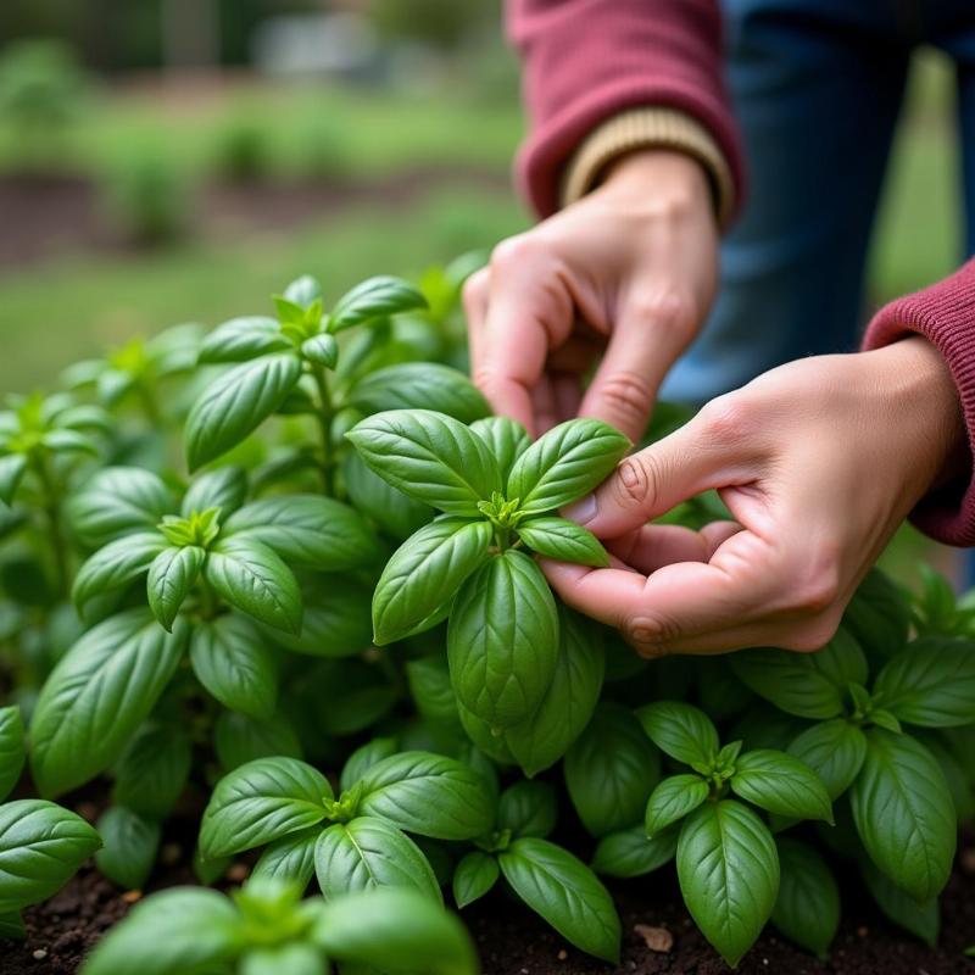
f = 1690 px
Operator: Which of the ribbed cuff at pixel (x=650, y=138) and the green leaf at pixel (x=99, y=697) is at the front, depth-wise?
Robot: the green leaf
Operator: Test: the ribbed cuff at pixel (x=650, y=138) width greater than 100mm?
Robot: no
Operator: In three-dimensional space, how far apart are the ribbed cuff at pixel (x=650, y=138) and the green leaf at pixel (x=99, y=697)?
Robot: 333mm
